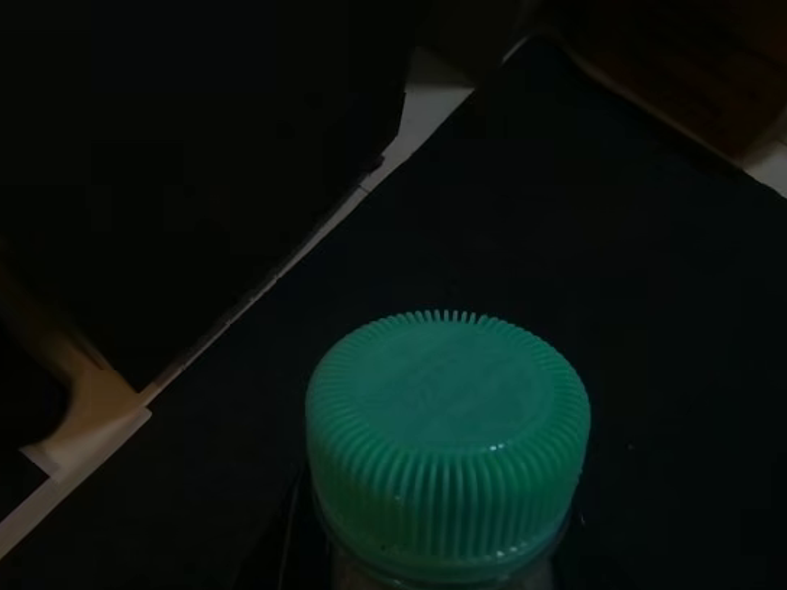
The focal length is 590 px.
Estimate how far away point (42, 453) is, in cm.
55.4
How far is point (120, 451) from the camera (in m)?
0.557
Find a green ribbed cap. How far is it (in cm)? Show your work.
Pixel: (450, 418)
Edges: (308, 451), (583, 451)
Span in pixels = 583 - 308 = 275 px
Physical span ~ 3.1 cm
Distance from the camera = focal length * physical span / span in pixels = 590 * 3.1 / 275 = 6.7 cm
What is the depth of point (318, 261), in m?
0.644
